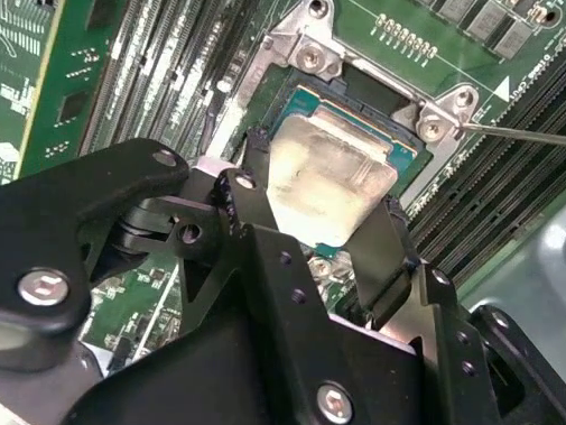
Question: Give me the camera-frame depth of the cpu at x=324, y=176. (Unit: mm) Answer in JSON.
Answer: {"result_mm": 145}

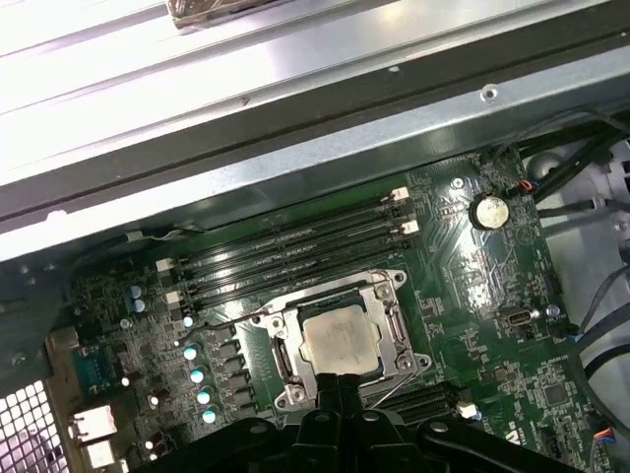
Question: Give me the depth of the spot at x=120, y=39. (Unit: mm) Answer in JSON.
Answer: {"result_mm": 274}

